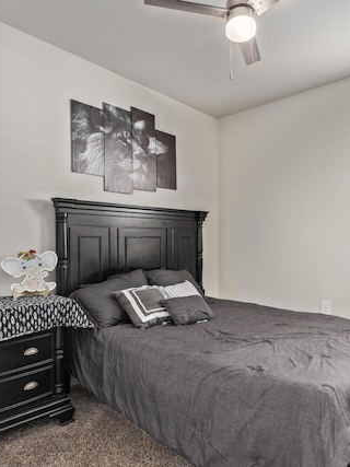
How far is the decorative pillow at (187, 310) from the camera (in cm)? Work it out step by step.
Edge pixels: (161, 301), (213, 316)
Physical size ~ 40.6 cm
Size in pixels = sqrt((213 - 161)**2 + (316 - 301)**2) = 54 px
Focal length ~ 340 px
Distance = focal length * physical size / size in pixels = 340 * 40.6 / 54 = 255.6 cm
